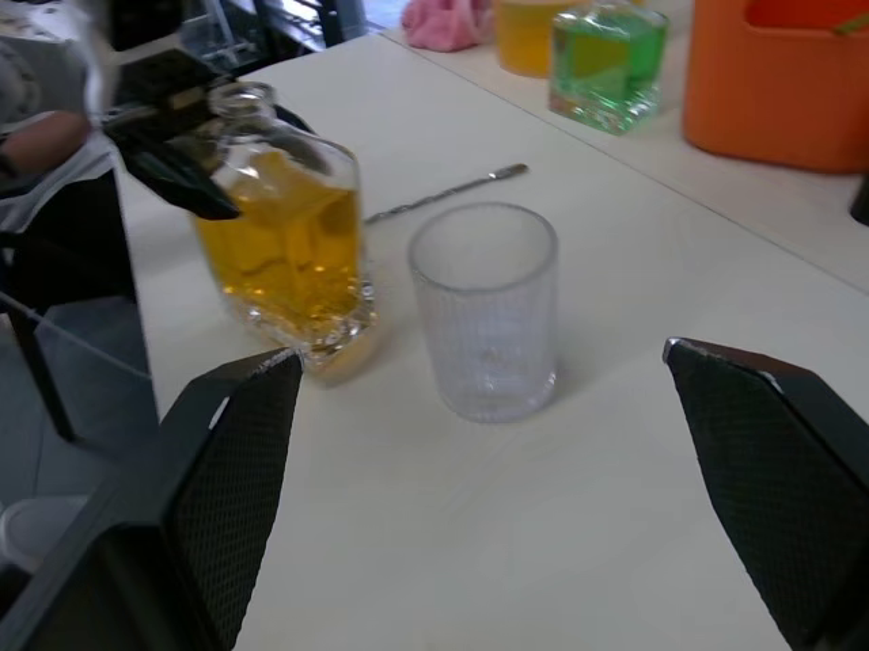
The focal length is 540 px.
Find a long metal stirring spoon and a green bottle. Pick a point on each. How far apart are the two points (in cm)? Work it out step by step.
Long metal stirring spoon: pixel (520, 168), depth ≈ 45.6 cm
Green bottle: pixel (607, 41), depth ≈ 43.9 cm
Difference across the image ≈ 12.5 cm
Depth difference = 45.6 - 43.9 = 1.7 cm
Distance = √(difference across the image² + depth difference²) = √(12.5² + 1.7²) = 12.6 cm
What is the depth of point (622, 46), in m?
0.432
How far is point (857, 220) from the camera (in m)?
0.351
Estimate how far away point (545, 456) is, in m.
0.262
